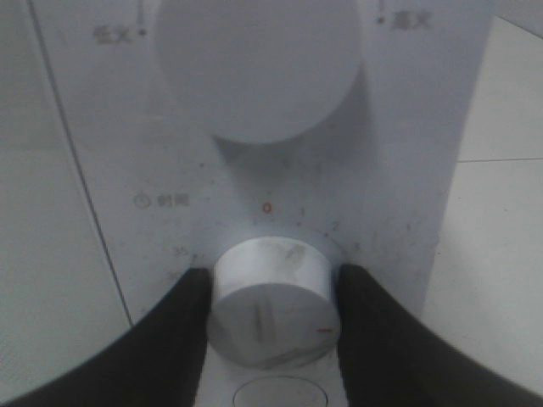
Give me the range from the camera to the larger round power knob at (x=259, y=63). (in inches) Around 3.0 inches.
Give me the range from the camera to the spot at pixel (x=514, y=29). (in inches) Around 30.8 inches.
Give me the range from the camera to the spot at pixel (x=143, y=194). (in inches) Around 4.4 inches.
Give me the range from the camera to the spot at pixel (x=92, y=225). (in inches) Around 4.6 inches.
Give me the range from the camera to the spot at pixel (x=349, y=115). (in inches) Around 3.9 inches.
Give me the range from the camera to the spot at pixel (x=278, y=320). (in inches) Around 4.4 inches.
